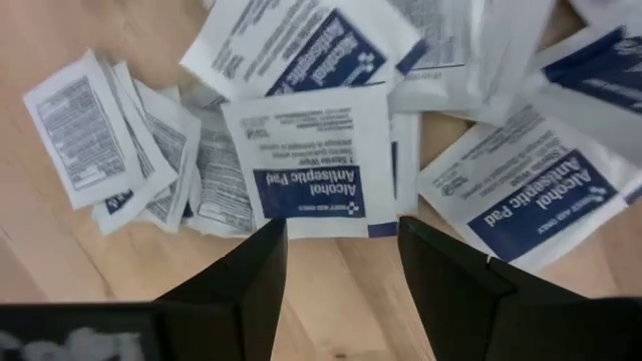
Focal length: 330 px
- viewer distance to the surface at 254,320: 6.9 cm
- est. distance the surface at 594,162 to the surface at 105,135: 16.2 cm
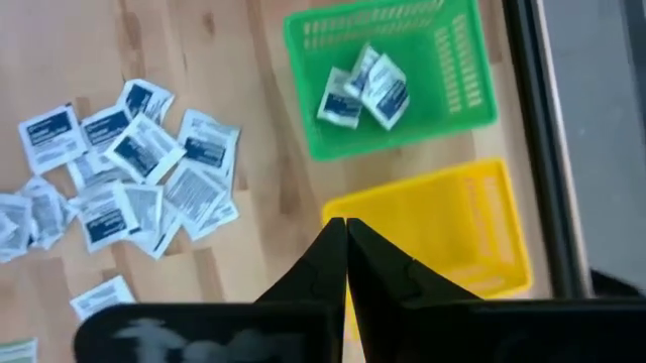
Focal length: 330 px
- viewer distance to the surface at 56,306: 29.2 cm
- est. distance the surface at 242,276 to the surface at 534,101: 31.8 cm
